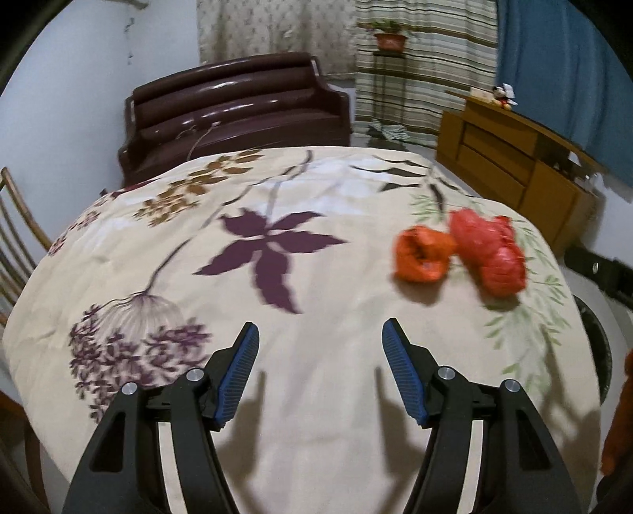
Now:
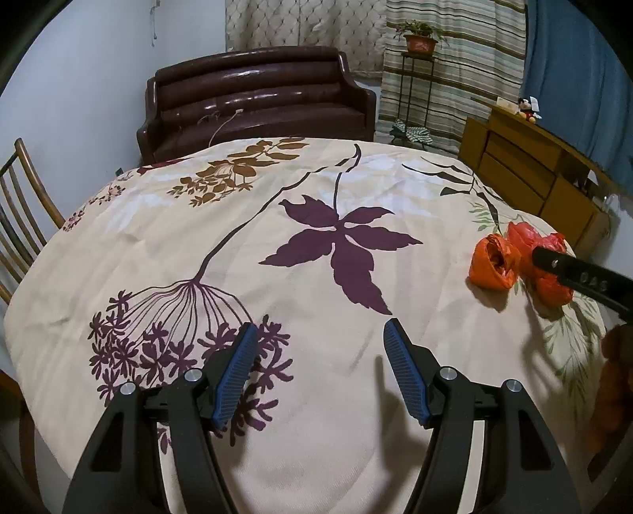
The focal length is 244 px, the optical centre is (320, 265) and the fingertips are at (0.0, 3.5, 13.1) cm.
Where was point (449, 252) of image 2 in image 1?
[376, 248]
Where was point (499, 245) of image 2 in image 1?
[418, 236]
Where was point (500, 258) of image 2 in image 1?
[421, 250]
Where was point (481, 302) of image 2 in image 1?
[406, 297]
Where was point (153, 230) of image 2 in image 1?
[118, 251]
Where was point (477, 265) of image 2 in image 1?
[398, 259]
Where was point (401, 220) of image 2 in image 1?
[329, 222]
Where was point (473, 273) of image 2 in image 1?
[398, 268]
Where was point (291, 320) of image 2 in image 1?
[213, 321]
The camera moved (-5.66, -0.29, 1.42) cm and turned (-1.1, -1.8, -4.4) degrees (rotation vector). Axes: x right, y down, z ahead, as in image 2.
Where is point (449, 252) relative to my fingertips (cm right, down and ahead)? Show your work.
Same point in image 1: (376, 248)
Lens distortion: too large to triangulate
Depth by eye ~ 19.1 cm
Right of the camera ~ 11.3 cm
Down from the camera ~ -1.2 cm
Offset = (right, down, depth) - fingertips = (11.3, -1.2, 19.1) - (0.0, 3.5, 13.1) = (11.3, -4.7, 6.0) cm
Is that point where the fingertips would close? no
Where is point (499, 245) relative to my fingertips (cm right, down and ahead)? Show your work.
Same point in image 1: (418, 236)
Lens distortion: too large to triangulate
Depth by eye ~ 14.6 cm
Right of the camera ~ 13.5 cm
Down from the camera ~ -1.5 cm
Offset = (right, down, depth) - fingertips = (13.5, -1.5, 14.6) - (0.0, 3.5, 13.1) = (13.5, -5.0, 1.5) cm
Is that point where the fingertips would close? no
